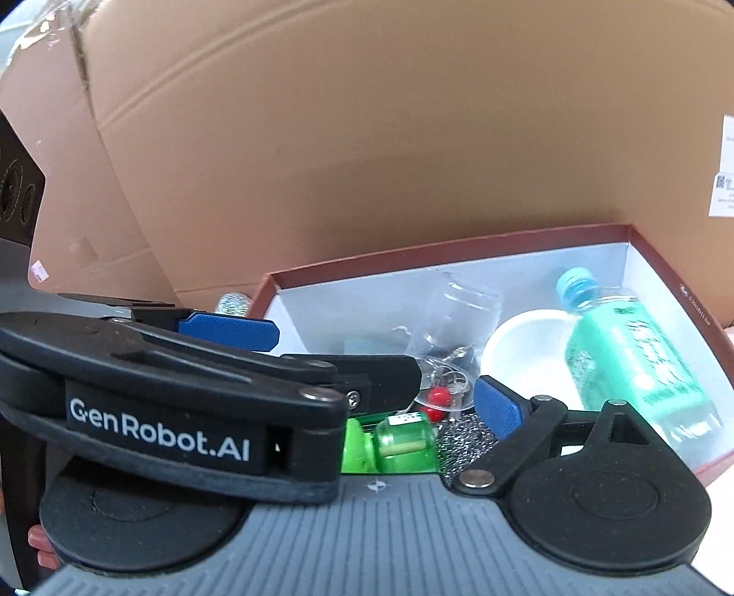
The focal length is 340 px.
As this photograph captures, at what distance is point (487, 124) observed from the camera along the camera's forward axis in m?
0.182

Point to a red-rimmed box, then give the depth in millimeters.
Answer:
(459, 255), 218 millimeters

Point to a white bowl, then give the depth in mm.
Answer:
(528, 339), 194 mm

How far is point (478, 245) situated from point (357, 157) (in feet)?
0.320

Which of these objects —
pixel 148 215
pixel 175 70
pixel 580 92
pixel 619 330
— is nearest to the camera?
pixel 619 330

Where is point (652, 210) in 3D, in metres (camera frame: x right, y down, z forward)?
(0.199, -0.062, 0.182)

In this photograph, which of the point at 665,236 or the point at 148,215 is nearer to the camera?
the point at 665,236

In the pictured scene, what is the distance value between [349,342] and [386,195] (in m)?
0.117

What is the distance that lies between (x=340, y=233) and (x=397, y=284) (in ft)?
0.194

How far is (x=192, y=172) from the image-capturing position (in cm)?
24.4

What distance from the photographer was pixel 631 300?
0.456ft

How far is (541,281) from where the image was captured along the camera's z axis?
220 millimetres

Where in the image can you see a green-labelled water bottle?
(642, 367)

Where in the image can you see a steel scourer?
(468, 440)

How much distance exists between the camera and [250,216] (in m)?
0.260

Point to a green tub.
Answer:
[404, 445]

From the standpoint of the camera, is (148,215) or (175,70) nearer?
(175,70)

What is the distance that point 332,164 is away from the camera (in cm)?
22.0

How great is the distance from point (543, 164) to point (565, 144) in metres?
0.021

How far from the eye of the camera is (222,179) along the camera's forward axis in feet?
0.800

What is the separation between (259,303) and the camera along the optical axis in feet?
0.715

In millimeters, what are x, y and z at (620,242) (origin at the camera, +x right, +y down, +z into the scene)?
(169, -37, 192)
